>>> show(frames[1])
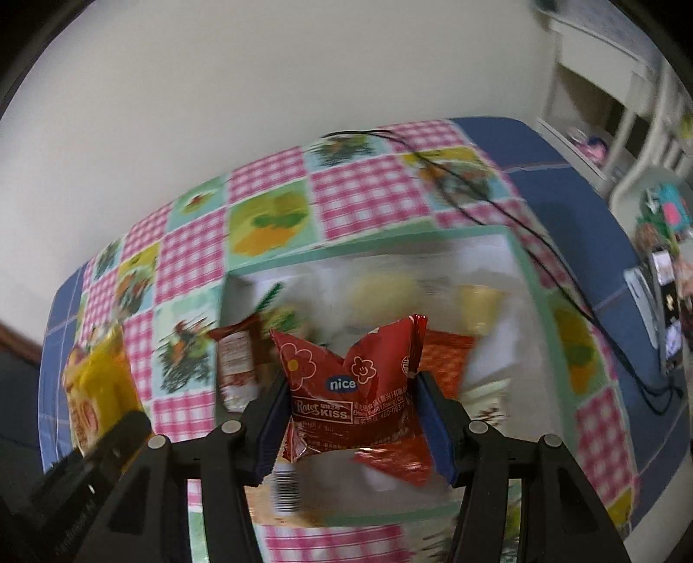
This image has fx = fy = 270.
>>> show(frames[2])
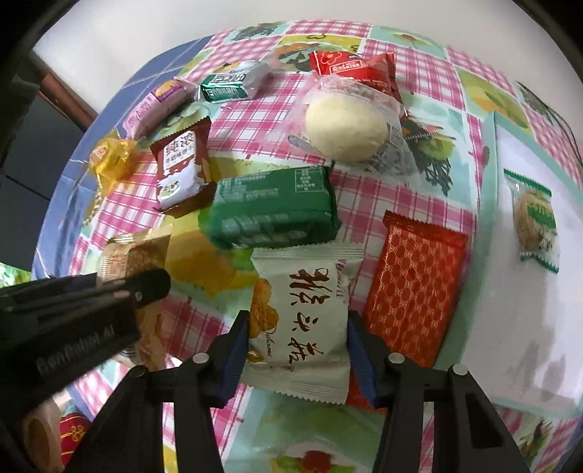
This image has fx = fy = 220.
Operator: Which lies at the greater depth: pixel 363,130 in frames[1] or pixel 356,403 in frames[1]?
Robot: pixel 363,130 in frames[1]
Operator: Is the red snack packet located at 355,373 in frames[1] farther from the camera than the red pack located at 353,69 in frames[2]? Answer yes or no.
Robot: no
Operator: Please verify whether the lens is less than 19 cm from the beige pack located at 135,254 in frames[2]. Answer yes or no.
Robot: yes
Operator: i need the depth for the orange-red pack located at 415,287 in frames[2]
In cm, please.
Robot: 11.4 cm
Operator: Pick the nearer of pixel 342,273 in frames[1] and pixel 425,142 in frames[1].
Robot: pixel 342,273 in frames[1]
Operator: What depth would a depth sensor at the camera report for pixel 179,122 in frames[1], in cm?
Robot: 27.4 cm
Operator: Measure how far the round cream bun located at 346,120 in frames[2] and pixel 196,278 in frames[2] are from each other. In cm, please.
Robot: 14.5 cm
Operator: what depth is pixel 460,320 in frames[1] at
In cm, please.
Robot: 21.0 cm
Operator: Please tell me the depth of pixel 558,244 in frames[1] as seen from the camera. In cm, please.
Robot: 24.0 cm
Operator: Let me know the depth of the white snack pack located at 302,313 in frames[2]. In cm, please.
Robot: 10.9 cm
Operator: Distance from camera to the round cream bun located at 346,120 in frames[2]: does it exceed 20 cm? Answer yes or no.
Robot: no
